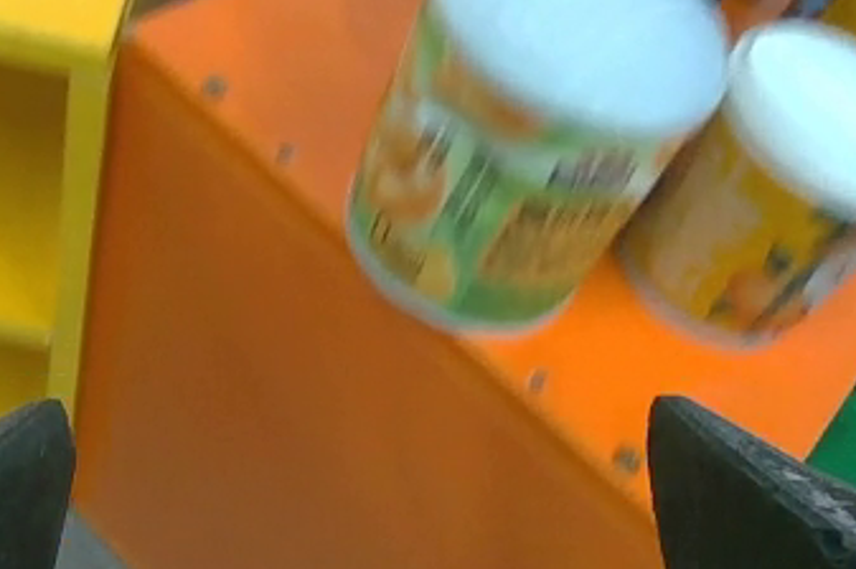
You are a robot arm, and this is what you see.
1. Which way must you shift to be aligned with the can at column 562, row 67: left or right?
Right.
2. From the fingertips, how far forward (along the gripper axis) is the can at column 562, row 67?
Approximately 4 inches.
